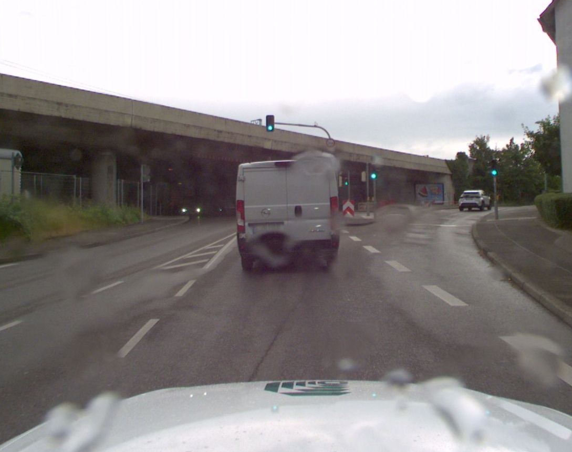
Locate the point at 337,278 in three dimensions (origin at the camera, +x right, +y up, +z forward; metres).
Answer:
(0.95, -0.92, 9.43)

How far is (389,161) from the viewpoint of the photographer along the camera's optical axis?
179 feet

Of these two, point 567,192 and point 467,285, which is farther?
point 567,192

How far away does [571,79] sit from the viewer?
21.4m

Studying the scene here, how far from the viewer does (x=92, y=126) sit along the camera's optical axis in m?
30.8

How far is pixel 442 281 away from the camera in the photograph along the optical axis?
867cm

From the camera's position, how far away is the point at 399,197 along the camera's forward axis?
67.3 metres

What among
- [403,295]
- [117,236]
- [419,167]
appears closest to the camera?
[403,295]

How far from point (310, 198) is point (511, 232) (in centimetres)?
923

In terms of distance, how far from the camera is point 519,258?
407 inches

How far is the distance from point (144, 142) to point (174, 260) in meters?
24.2

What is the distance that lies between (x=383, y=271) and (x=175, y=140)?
28228 millimetres

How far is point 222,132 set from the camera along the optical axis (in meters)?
36.5

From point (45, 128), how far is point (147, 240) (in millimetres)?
15187

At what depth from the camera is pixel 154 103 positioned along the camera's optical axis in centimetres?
3221

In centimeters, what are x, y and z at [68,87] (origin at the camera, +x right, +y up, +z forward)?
(-1196, 755, 2784)

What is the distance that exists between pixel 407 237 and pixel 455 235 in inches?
65.3

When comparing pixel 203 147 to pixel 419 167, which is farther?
pixel 419 167

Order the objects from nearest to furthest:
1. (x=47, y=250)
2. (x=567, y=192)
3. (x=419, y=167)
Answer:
1. (x=47, y=250)
2. (x=567, y=192)
3. (x=419, y=167)

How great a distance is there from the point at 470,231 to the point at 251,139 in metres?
22.9

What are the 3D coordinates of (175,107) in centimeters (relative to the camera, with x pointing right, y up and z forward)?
(-732, 784, 3347)

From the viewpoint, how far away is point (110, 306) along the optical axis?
294 inches

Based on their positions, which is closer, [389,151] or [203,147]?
[203,147]
